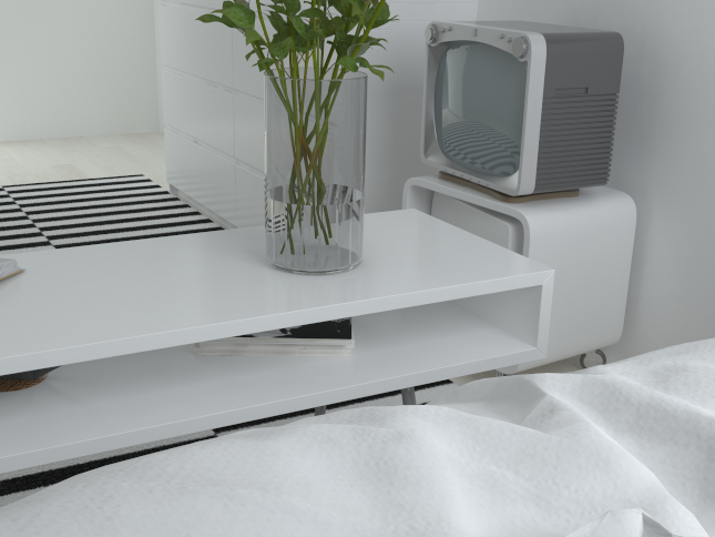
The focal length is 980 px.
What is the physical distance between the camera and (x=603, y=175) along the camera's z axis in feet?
7.43

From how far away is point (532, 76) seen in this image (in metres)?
2.09

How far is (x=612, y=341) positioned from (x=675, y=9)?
79cm

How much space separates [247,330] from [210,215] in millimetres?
2586

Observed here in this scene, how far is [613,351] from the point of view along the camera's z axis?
2533 millimetres

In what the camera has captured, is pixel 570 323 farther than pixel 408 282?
Yes

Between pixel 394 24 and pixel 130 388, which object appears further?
pixel 394 24

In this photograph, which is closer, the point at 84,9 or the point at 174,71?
the point at 174,71

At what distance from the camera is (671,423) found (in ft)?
1.09

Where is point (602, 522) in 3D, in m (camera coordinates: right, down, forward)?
(0.07, 0.07, 0.27)

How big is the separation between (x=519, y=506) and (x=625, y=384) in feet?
0.26

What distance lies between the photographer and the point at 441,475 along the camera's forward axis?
0.93ft

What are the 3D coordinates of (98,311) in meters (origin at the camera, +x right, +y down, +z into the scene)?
(-0.37, 0.06, 1.40)

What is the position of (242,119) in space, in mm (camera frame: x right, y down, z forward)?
(-395, -509, 3396)

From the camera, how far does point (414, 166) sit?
2923 mm

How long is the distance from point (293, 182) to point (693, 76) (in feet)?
3.66

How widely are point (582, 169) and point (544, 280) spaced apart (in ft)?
2.21

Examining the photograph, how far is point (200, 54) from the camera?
12.1 feet

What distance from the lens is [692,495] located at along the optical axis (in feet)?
1.04

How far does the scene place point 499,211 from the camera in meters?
2.23

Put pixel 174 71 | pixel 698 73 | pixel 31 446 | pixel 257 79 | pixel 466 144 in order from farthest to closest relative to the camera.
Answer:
pixel 174 71, pixel 257 79, pixel 466 144, pixel 698 73, pixel 31 446

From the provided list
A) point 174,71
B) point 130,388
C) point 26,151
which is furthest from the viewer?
point 26,151

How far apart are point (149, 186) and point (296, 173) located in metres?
2.97
